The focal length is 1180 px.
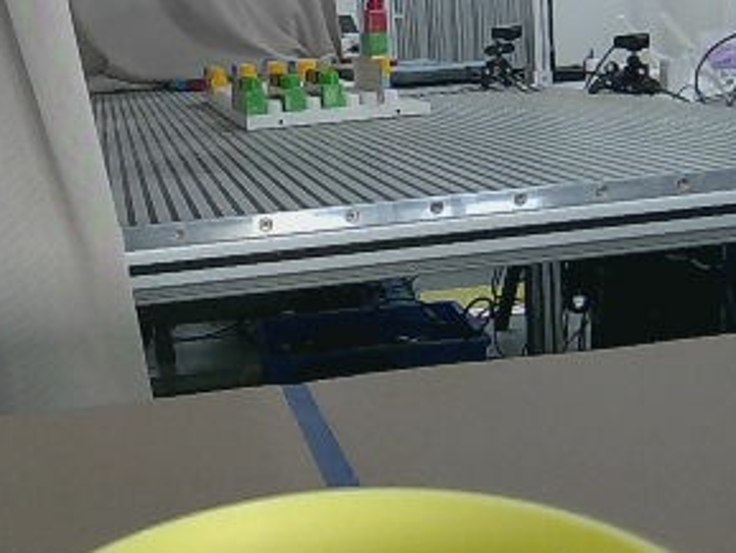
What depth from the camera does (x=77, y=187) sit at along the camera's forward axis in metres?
0.934

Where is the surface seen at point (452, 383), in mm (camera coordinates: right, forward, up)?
(33, 474, -42)

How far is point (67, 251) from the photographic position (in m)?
0.945

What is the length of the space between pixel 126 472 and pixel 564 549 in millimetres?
255

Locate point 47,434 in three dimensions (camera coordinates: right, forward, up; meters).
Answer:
(-0.119, 0.437, -0.059)

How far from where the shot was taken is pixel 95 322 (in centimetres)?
95.8

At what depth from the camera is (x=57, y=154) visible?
0.926 meters

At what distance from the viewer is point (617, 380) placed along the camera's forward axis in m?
0.465

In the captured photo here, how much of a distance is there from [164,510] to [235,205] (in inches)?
30.07

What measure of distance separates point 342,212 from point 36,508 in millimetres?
700

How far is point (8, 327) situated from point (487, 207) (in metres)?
0.432

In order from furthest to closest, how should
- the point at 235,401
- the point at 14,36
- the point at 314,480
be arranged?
the point at 14,36 > the point at 235,401 > the point at 314,480

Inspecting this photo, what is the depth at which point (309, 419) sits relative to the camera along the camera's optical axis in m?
0.438

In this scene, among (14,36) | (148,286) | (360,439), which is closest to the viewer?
(360,439)

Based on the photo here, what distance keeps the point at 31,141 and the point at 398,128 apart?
2.731ft

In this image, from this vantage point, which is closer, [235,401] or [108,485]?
[108,485]

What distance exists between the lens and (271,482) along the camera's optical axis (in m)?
0.384

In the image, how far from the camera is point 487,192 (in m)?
1.081

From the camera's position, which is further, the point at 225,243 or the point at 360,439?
the point at 225,243

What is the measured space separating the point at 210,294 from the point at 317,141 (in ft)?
1.887

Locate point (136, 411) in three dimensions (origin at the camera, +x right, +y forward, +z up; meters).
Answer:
(-0.090, 0.456, -0.052)

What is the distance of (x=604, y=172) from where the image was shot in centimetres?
115.9

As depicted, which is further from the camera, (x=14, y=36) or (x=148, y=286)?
(x=148, y=286)
